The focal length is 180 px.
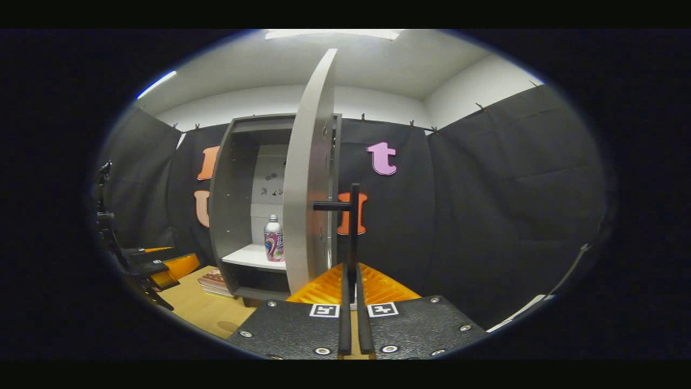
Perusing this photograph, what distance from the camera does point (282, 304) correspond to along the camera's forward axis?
0.216ft

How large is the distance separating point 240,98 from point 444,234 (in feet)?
8.260

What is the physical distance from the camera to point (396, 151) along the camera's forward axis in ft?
3.580

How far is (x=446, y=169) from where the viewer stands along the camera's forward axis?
99.2 cm

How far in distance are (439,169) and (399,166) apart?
29.9cm

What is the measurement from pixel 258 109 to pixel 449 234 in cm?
214.7

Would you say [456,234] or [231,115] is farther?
[231,115]

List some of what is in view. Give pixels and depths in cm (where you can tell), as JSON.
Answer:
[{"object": "cabinet", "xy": [229, 194], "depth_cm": 53.5}, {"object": "bottle", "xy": [273, 239], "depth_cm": 49.6}, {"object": "door", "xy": [309, 178]}]

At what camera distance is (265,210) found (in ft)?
2.457

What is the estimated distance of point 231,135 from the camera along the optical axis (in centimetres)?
47.9

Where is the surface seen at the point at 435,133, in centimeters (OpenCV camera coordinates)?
(68.3, -56.9, 109.3)

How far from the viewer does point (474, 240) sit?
2.430 feet

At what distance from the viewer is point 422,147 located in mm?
1113

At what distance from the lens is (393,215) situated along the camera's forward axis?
1.010 meters

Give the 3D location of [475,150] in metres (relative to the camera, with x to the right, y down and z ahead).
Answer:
(0.763, -0.324, 0.761)

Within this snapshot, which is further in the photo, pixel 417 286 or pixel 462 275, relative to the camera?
pixel 417 286

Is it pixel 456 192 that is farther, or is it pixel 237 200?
pixel 456 192

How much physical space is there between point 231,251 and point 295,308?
0.649 m
